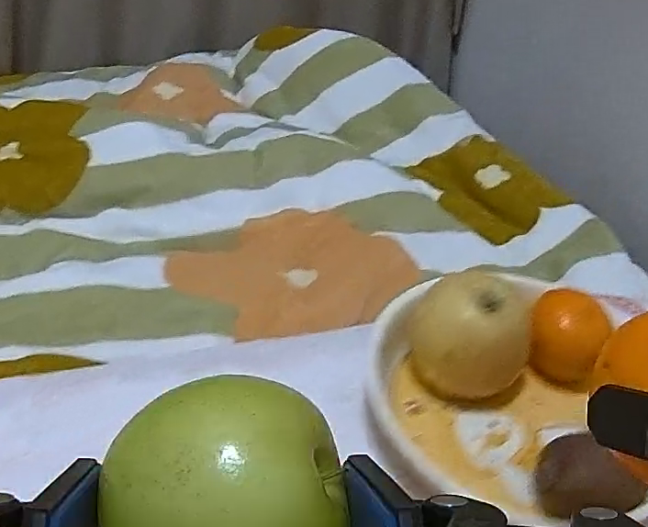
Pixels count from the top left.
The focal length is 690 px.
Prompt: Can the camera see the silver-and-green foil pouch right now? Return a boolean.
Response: False

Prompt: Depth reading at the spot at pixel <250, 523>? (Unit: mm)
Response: 117

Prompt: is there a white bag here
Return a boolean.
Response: False

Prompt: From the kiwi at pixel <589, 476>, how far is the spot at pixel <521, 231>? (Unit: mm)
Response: 608

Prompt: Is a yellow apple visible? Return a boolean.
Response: True

